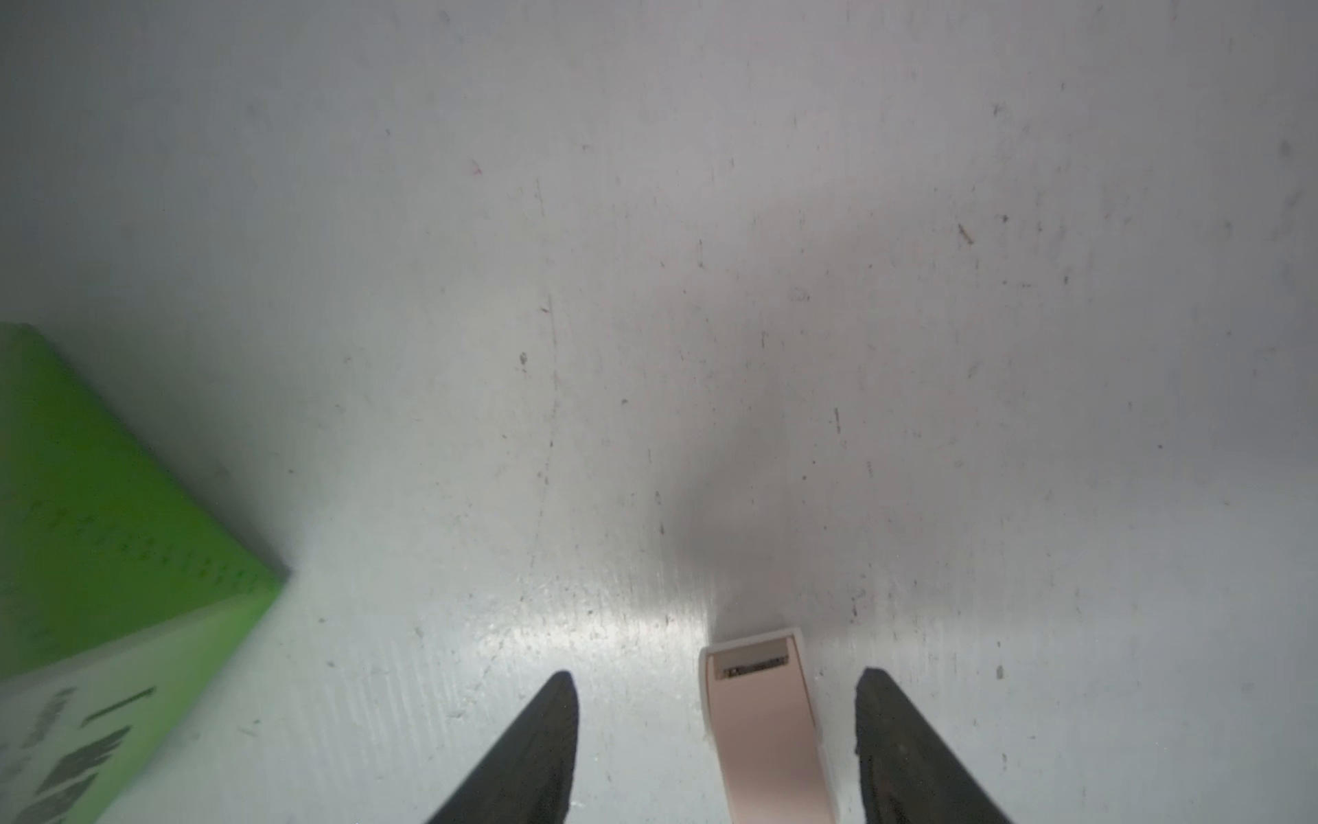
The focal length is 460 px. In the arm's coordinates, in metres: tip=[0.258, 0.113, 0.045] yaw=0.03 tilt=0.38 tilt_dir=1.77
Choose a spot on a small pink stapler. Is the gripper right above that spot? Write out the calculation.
Small pink stapler: pixel (766, 728)
Spot straight below the gripper: (716, 616)
Gap right in the picture: about 0.012 m
Gap up in the picture: about -0.017 m
Picture right, in the arm's axes = (cos(yaw), sin(yaw)) = (cos(0.03), sin(0.03)) = (1.000, 0.030)
Picture up, in the arm's axes = (-sin(yaw), cos(yaw)) = (-0.030, 1.000)
Move = gap right * picture right + gap up * picture up = 0.012 * (1.000, 0.030) + (-0.017) * (-0.030, 1.000) = (0.013, -0.017) m
New position = tip + move = (0.258, 0.113) + (0.013, -0.017) = (0.271, 0.096) m
Distance to move = sqrt(0.013^2 + (-0.017)^2) = 0.021 m
Lined up (within 0.02 m)? 0.021 >= 0.02, so no
